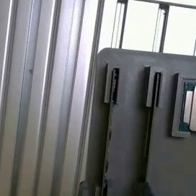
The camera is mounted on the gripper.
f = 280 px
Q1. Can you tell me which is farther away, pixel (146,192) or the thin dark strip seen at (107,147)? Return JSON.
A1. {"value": "thin dark strip seen at (107,147)"}

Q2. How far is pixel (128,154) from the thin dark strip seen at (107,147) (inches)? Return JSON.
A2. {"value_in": 1.0}

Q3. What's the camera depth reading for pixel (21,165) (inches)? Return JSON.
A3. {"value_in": 10.8}

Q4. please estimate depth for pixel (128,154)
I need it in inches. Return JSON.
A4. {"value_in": 10.5}

